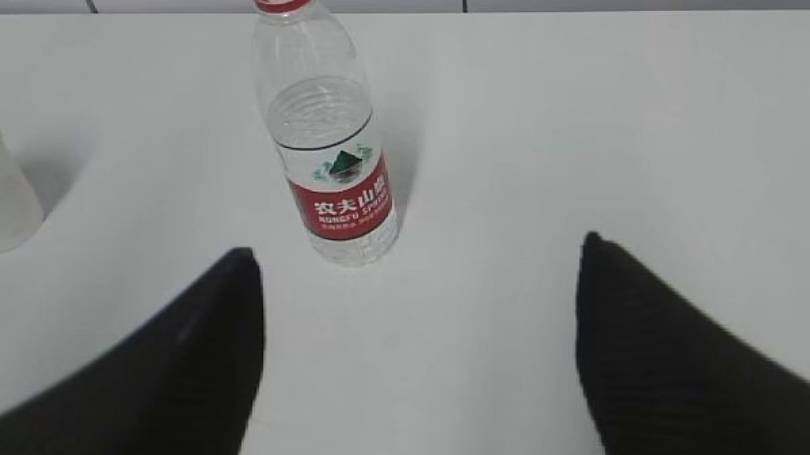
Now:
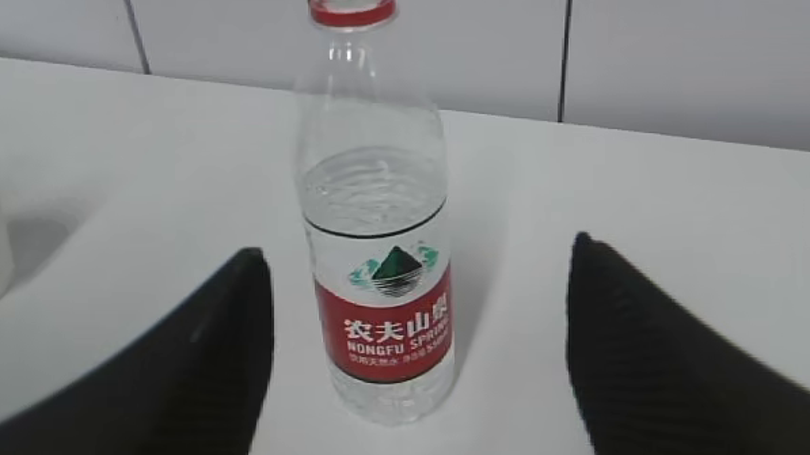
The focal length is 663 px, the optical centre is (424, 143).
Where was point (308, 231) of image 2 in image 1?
[278, 149]
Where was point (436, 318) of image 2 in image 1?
[377, 191]
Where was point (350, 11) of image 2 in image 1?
[284, 1]
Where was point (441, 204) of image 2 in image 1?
[370, 114]
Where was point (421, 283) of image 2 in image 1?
[363, 170]
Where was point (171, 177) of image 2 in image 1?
[146, 106]
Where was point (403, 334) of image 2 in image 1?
[356, 206]
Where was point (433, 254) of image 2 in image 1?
[369, 150]
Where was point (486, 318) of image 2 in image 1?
[418, 183]
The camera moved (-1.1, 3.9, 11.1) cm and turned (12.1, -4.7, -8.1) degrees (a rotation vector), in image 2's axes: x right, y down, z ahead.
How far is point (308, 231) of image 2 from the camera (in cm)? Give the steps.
In image 1: (278, 149)
Lens distortion: small
Without the rotation = (278, 149) rotated by (-12.1, 4.7, 8.1) degrees = (322, 273)
Disparity in y = 273 − 231 = 42 px
Pixels from centre = 273 − 143 = 130 px
Depth = (focal length × move down − pixels from centre × move ahead) ÷ disparity = (663 × 3.9 − 130 × 11.1) ÷ 42 = (2585.7 − 1443) ÷ 42 = 1142.7 ÷ 42 = 27.2 cm
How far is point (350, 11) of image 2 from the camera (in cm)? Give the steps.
In image 1: (284, 1)
Lens distortion: small
Without the rotation = (284, 1) rotated by (-12.1, 4.7, 8.1) degrees = (354, 130)
Disparity in y = 130 − 11 = 119 px
Pixels from centre = 130 − 143 = -13 px
Depth = (focal length × move down − pixels from centre × move ahead) ÷ disparity = (663 × 3.9 − (-13) × 11.1) ÷ 119 = (2585.7 − (-144.3)) ÷ 119 = 2730 ÷ 119 = 22.9 cm
